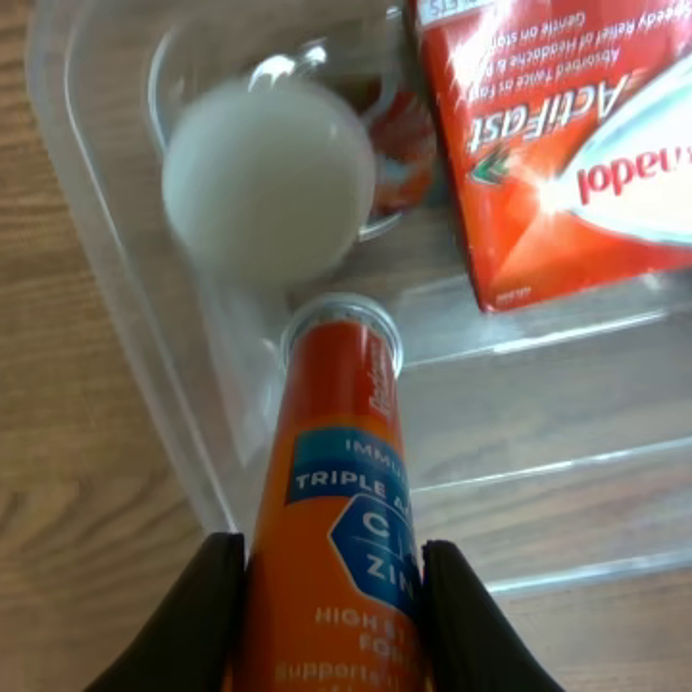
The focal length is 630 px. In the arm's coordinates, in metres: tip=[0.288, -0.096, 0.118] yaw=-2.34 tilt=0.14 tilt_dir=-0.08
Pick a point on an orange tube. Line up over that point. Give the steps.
Orange tube: at (331, 608)
Where the gripper would land: (358, 316)
Gap right in the picture ≈ 0.003 m
Gap up in the picture ≈ 0.010 m, ignoring height (the point only appears below the landing spot because of the viewpoint)
Picture right, in the arm's axes = (cos(yaw), sin(yaw)) = (cos(-2.34), sin(-2.34)) = (-0.696, -0.718)
Picture up, in the arm's axes = (-sin(yaw), cos(yaw)) = (0.718, -0.696)
Move = gap right * picture right + gap up * picture up = 0.003 * (-0.696, -0.718) + 0.010 * (0.718, -0.696) = (0.005, -0.009) m
Target = tip + move = (0.288, -0.096) + (0.005, -0.009) = (0.293, -0.105) m
Length of the move = sqrt(0.005^2 + (-0.009)^2) = 0.010 m
Already lined up (within 0.02 m)? 0.010 < 0.02, so yes
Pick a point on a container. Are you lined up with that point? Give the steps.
Container: at (642, 441)
Where the gripper would land: (358, 316)
Gap right in the picture ≈ 0.105 m
Gap up in the picture ≈ -0.044 m
Picture right, in the arm's axes = (cos(yaw), sin(yaw)) = (cos(-2.34), sin(-2.34)) = (-0.696, -0.718)
Picture up, in the arm's axes = (-sin(yaw), cos(yaw)) = (0.718, -0.696)
Move = gap right * picture right + gap up * picture up = 0.105 * (-0.696, -0.718) + (-0.044) * (0.718, -0.696) = (-0.105, -0.045) m
Target = tip + move = (0.288, -0.096) + (-0.105, -0.045) = (0.183, -0.141) m
Length of the move = sqrt((-0.105)^2 + (-0.045)^2) = 0.114 m
Lined up (within 0.02 m)? 0.114 >= 0.02, so no
